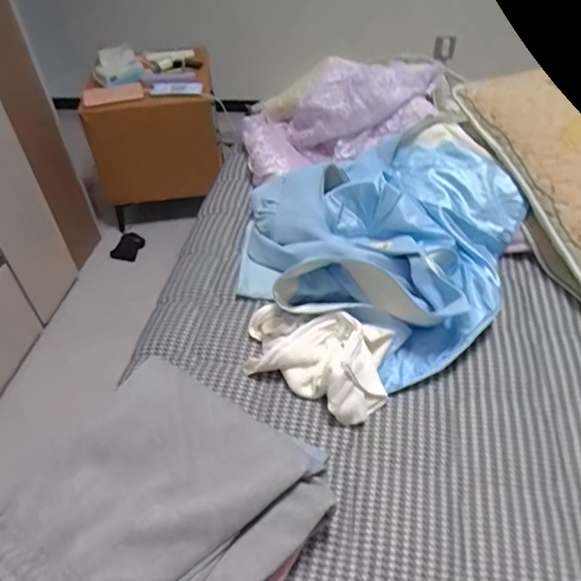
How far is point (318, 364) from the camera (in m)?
0.670
